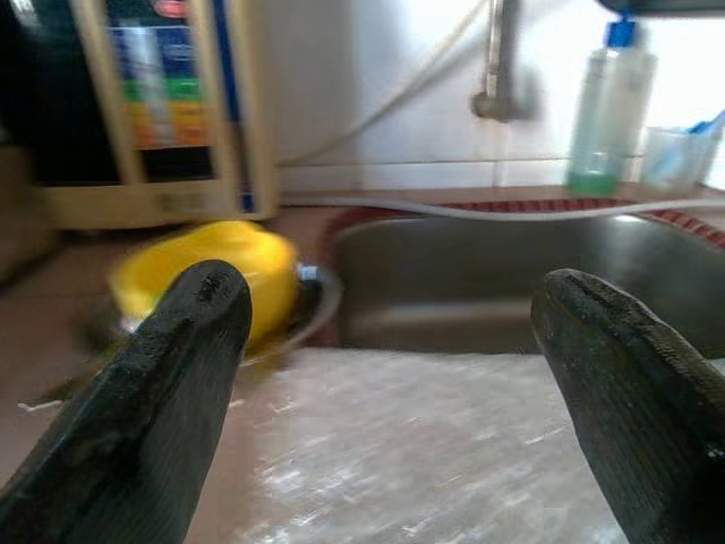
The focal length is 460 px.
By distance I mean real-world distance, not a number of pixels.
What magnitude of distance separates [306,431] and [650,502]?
0.154 meters

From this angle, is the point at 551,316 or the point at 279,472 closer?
the point at 551,316

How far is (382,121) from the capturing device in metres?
0.590

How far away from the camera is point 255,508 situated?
0.571 feet

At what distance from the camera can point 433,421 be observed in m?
0.208

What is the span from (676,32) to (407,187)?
0.386m

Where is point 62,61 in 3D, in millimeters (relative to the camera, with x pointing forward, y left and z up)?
(385, 258, 178)

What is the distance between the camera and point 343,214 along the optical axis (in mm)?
547

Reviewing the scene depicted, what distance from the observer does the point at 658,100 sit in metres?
0.604

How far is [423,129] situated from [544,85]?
164 mm

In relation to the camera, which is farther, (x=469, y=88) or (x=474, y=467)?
(x=469, y=88)

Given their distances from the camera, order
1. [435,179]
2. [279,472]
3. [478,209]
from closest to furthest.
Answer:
[279,472], [478,209], [435,179]

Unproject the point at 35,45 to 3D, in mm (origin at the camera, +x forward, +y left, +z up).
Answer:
(380, 276, 188)

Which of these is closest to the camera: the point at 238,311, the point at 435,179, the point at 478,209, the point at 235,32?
the point at 238,311

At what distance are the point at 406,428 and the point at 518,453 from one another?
0.048m

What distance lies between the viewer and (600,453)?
0.078 m

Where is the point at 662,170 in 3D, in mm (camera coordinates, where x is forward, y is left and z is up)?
(575, -377, 127)

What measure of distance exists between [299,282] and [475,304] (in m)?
0.336

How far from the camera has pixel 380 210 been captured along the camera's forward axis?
564 mm

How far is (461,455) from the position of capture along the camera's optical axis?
0.193 m

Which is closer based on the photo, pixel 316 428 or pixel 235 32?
pixel 316 428

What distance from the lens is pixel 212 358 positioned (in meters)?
0.079

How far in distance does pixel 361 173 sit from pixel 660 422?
1.893 ft
